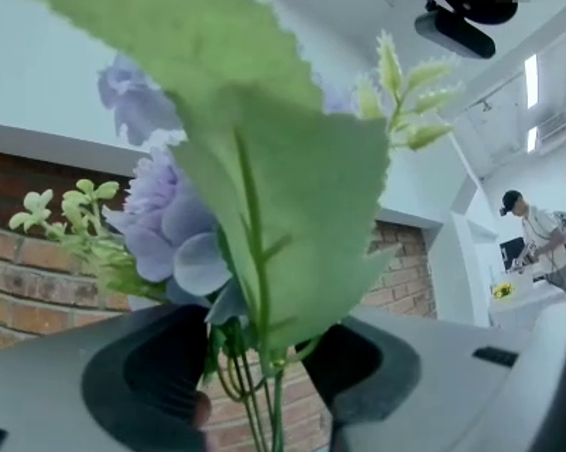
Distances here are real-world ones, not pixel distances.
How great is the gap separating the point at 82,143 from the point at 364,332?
40.0cm

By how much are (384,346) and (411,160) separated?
1244 millimetres

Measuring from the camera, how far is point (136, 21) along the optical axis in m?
0.029

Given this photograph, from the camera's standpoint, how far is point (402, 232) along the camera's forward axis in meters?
1.012

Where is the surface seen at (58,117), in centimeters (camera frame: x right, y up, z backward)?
(-34.8, 15.9, -19.5)

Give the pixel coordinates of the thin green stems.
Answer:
[256,387]

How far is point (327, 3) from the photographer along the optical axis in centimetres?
112.7

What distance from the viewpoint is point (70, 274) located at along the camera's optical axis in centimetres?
26.5

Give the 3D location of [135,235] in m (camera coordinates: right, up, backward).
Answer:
(-0.056, -0.005, -0.071)

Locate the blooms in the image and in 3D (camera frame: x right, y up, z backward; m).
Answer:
[171,216], at (-0.038, 0.002, -0.067)

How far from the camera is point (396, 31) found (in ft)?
4.051

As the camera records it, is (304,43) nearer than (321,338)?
No

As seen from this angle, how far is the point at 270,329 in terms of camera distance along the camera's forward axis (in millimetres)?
69

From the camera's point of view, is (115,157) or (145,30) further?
(115,157)

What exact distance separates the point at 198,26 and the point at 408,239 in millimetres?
1195

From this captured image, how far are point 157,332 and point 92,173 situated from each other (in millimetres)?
449

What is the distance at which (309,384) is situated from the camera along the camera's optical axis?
1.609 ft

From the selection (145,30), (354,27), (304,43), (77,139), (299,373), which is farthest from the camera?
(354,27)

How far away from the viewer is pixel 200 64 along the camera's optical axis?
1.50 inches
